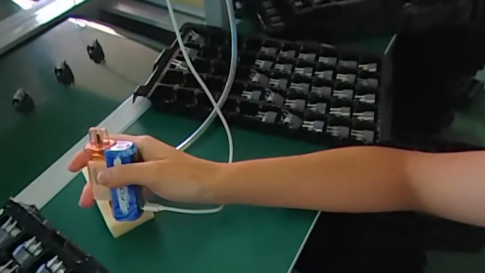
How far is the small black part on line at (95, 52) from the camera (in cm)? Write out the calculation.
Endpoints: (93, 40), (103, 62)
Physical span ~ 4.7 cm
Apparent span = sqrt((103 - 93)**2 + (62 - 40)**2) = 24 px
Focal length ~ 370 px
Distance = focal length * physical span / apparent span = 370 * 4.7 / 24 = 72.5 cm
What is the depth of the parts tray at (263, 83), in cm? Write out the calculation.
Endpoints: (154, 63), (390, 106)
Physical span ~ 38.2 cm
Apparent span = sqrt((390 - 154)**2 + (106 - 63)**2) = 240 px
Distance = focal length * physical span / apparent span = 370 * 38.2 / 240 = 58.9 cm
